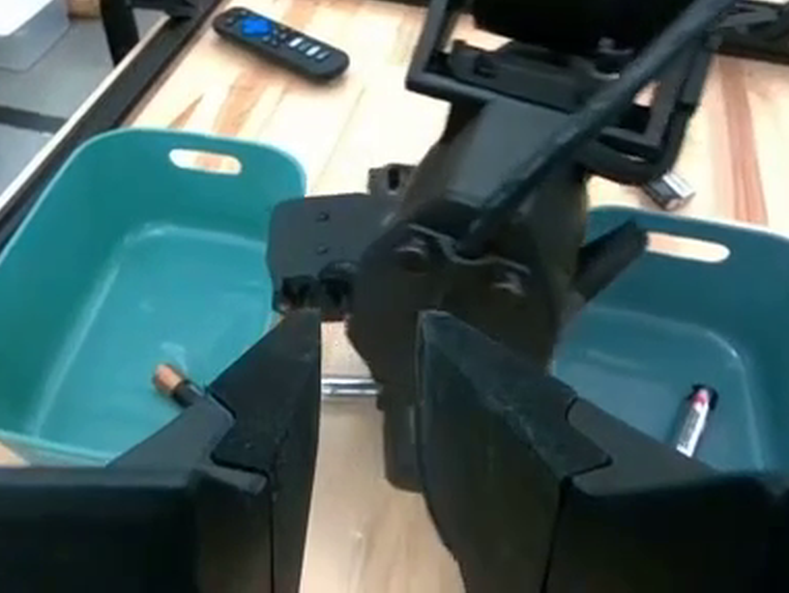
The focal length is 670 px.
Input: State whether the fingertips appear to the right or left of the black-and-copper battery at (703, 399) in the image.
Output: left
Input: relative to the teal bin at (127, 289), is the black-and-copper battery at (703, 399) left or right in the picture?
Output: right
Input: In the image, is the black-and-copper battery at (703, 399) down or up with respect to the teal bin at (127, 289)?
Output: down
